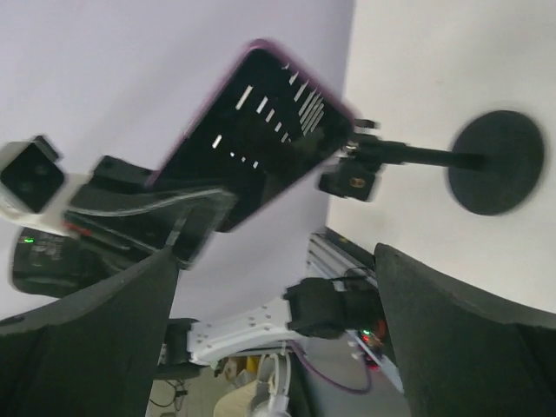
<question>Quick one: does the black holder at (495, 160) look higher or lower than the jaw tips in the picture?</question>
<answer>higher</answer>
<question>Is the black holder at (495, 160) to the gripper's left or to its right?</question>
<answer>right</answer>
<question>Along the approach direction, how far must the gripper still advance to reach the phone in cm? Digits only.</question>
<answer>6.7</answer>
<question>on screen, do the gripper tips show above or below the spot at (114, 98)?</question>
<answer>below</answer>
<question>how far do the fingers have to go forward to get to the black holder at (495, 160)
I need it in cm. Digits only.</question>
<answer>18.2</answer>
